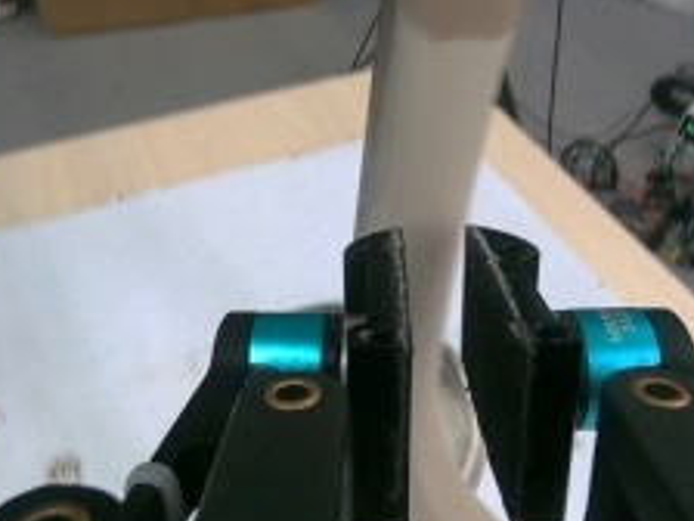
Q: Compute the depth of point 549,134 in camera coordinates.
A: 1.64 meters.
Q: What distance separates point 639,209 from the camera?
A: Around 1.45 meters.
Q: How much is the distance from point 639,209 to point 549,134?
A: Close to 0.30 meters.
Q: What depth would a depth sensor at the camera report for point 543,23?
A: I'd say 1.99 meters.
Q: At what distance from the camera does point 137,438 appear?
A: Maybe 0.34 meters.
Q: Is point 153,395 farther from the camera than point 528,79, or is it the other way around?
A: It would be point 528,79.
Q: From where this photo was taken, how far away is point 221,401?
A: 0.08 meters, roughly.
Q: Compute the norm of the vector from point 137,438 to point 543,23.
A: About 1.96 meters apart.
